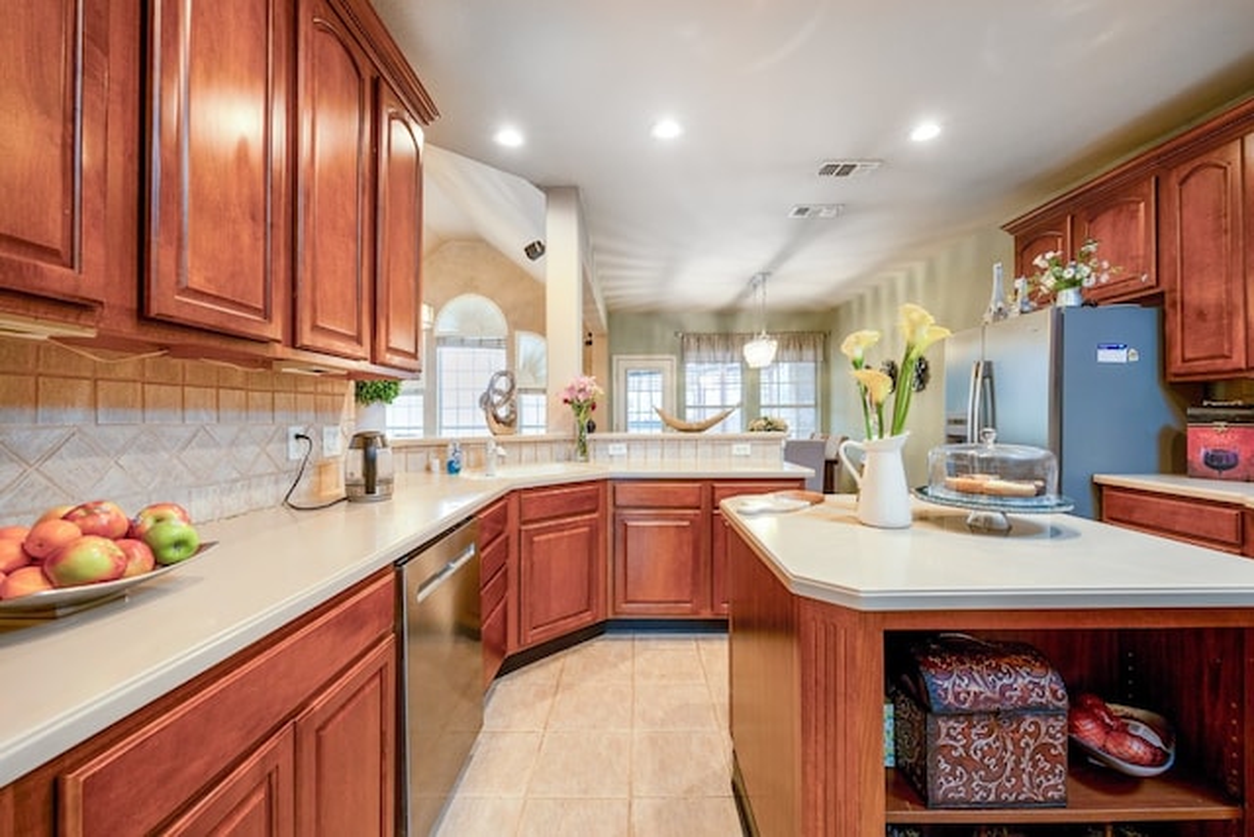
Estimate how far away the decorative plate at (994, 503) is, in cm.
113.6
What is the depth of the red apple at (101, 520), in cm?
83.0
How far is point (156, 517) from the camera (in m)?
0.902
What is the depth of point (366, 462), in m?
1.856
